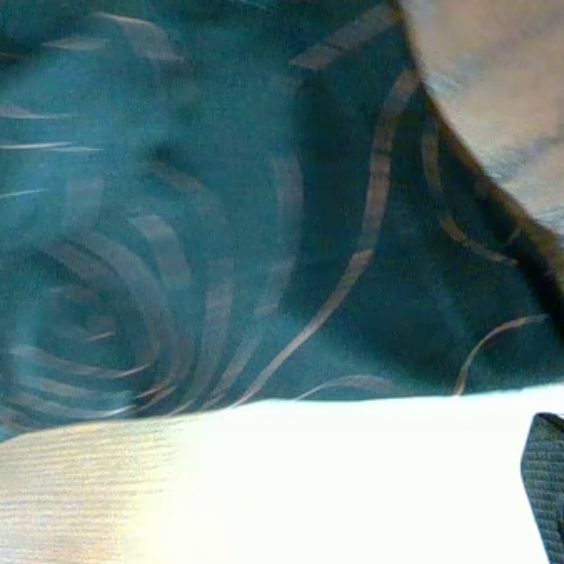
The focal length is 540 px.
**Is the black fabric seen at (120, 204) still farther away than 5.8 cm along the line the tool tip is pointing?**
yep

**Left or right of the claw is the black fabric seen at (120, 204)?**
left

